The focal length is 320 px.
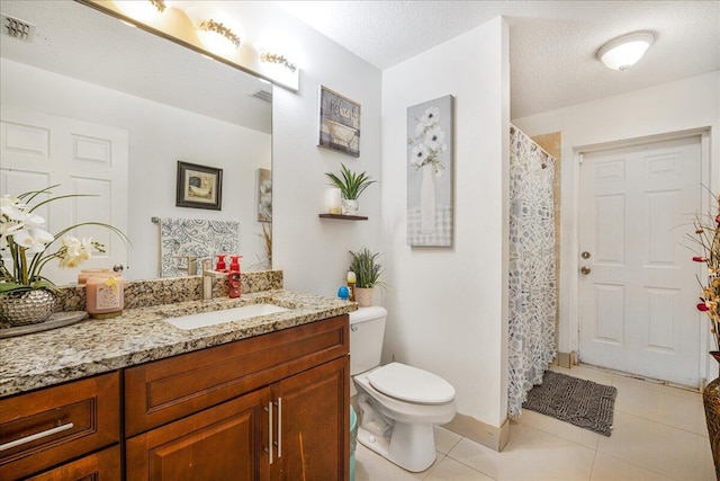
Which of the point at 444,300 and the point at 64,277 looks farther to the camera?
the point at 444,300

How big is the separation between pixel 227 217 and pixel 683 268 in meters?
3.30

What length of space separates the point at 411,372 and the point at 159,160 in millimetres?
1593

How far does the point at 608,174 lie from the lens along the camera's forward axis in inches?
110

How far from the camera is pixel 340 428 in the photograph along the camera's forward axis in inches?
49.7

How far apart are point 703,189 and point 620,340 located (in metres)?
1.33

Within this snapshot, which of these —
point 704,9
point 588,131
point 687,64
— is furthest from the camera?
point 588,131

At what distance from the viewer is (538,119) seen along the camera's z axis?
3076 millimetres

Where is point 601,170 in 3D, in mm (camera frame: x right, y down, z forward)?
(2141, -619, 2838)

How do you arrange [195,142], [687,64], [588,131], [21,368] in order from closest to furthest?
[21,368] < [195,142] < [687,64] < [588,131]

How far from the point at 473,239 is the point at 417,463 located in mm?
1211

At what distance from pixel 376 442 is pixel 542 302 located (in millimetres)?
1645

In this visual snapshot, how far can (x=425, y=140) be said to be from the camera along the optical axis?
2.05 meters

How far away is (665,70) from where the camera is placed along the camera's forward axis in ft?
7.50

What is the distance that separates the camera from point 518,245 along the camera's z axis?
2.01 metres

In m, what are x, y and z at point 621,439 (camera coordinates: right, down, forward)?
(1.51, 1.15, 1.85)

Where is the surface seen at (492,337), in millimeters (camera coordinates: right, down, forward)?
(739, 541, 1788)

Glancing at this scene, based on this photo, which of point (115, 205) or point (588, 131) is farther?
point (588, 131)

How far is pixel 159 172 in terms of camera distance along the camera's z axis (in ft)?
4.28

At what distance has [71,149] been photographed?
1.11 metres

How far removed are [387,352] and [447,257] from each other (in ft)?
2.73

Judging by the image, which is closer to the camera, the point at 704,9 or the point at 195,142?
the point at 195,142

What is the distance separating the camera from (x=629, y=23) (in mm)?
1788
